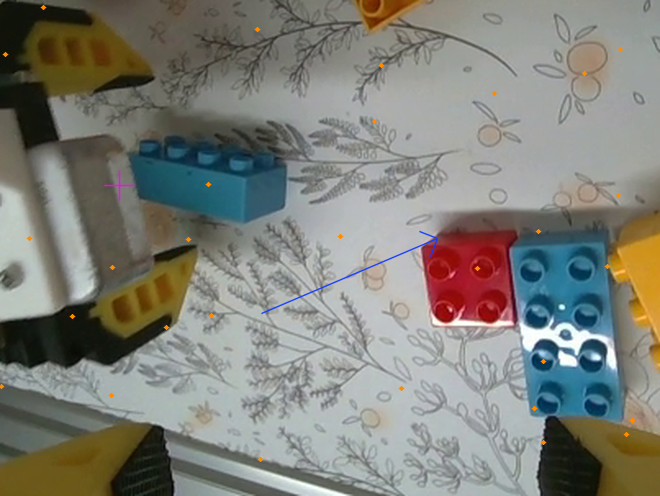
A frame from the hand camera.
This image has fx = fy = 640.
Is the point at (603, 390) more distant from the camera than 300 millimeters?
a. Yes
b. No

b.

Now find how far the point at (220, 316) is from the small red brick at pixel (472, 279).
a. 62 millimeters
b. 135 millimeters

b.

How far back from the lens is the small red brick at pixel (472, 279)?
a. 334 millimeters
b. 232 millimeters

b.

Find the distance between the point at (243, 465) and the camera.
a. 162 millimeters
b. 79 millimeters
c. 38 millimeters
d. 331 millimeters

d.

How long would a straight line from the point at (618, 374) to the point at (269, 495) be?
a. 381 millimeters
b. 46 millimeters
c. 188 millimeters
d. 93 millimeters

c.

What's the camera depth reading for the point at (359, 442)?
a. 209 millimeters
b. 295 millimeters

b.

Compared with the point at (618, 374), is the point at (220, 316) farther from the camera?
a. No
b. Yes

b.

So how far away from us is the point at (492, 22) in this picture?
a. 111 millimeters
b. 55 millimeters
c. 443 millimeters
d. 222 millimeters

d.

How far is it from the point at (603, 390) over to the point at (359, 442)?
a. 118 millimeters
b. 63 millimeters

a.

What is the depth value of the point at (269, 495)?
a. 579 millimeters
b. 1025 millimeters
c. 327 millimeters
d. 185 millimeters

c.

